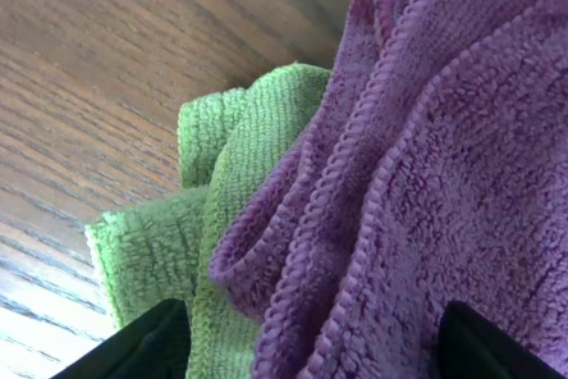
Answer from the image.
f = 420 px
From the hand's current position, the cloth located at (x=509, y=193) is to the right.
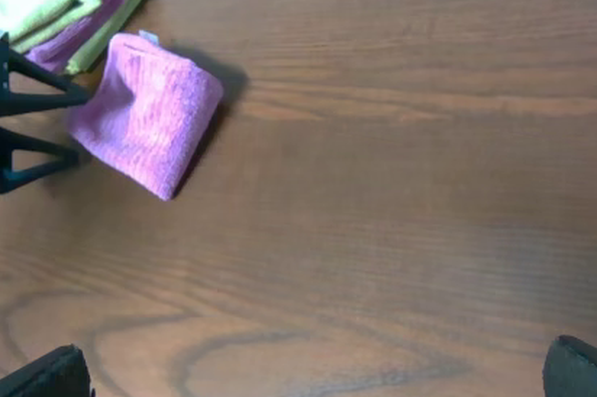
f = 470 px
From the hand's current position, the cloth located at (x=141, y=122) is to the left.
